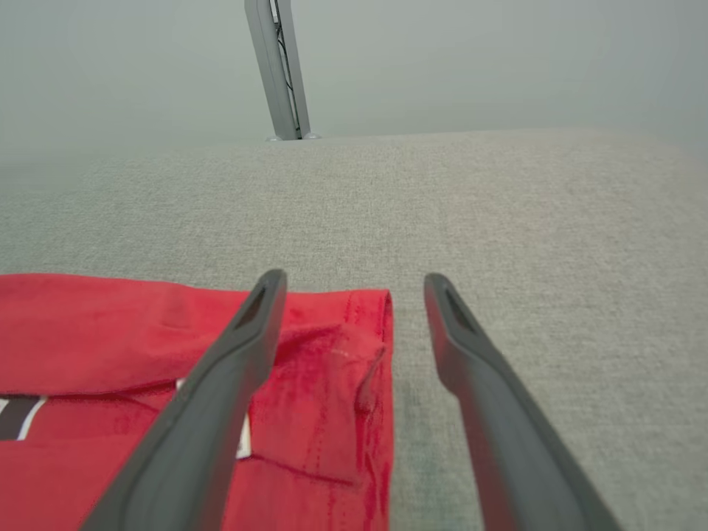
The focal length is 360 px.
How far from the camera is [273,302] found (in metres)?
0.09

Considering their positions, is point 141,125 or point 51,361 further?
point 141,125

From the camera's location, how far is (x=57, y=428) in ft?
0.45

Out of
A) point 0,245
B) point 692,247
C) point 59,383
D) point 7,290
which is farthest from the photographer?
point 0,245

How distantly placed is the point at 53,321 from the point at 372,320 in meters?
0.14

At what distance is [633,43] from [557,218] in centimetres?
48.8

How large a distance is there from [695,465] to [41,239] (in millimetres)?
365

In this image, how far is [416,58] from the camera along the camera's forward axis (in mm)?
541

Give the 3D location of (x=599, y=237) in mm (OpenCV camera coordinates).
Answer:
(141, -17, 203)

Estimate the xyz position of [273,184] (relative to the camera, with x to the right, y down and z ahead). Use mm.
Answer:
(-62, -62, 273)

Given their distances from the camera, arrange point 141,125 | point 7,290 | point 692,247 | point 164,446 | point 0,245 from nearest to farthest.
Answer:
1. point 164,446
2. point 7,290
3. point 692,247
4. point 0,245
5. point 141,125

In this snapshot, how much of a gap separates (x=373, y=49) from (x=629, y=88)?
401mm

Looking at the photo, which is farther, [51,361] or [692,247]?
[692,247]

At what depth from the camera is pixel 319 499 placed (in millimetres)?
111

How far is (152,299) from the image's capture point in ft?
0.53

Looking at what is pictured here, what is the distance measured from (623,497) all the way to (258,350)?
13.0 cm

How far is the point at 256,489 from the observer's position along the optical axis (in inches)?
4.56

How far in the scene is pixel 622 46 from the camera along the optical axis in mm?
497

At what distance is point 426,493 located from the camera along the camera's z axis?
0.12 m

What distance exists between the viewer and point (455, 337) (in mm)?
82

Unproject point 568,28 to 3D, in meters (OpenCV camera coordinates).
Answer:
(0.304, -0.338, 0.491)

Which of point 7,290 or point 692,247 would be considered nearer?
point 7,290

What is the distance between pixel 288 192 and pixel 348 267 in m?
0.10
